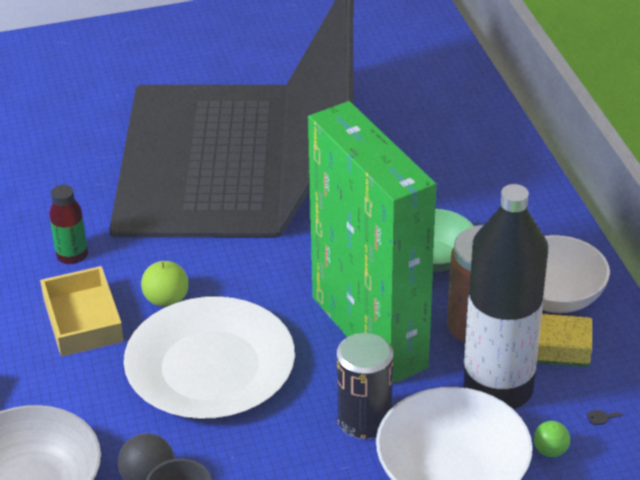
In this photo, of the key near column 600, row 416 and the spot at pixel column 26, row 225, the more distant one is the spot at pixel column 26, row 225.
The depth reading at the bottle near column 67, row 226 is 6.9 ft.
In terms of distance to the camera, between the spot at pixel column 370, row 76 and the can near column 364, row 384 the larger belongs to the spot at pixel column 370, row 76.
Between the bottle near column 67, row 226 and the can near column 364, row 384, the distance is 1.7 ft.
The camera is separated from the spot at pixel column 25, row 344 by 6.6 ft.
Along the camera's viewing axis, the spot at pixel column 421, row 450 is 6.1 ft out.
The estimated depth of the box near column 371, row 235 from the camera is 6.0 ft.
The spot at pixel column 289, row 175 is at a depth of 7.2 ft.
